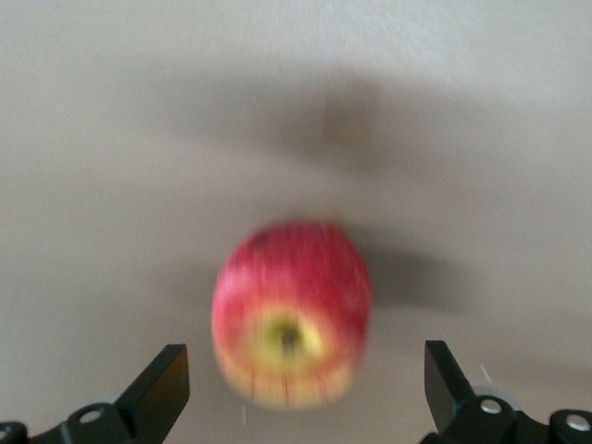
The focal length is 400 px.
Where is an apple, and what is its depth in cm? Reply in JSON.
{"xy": [291, 303], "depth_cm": 15.3}
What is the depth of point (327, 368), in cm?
16.0
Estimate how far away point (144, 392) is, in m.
0.116
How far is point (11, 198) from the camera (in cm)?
21.5
